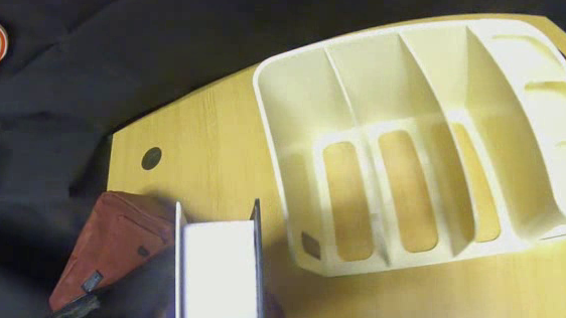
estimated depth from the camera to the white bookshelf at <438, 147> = 0.405 meters
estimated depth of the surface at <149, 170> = 0.619 meters
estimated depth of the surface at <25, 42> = 0.350 meters
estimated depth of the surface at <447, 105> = 0.402 meters
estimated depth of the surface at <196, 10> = 0.436 meters
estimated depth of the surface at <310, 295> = 0.388 meters
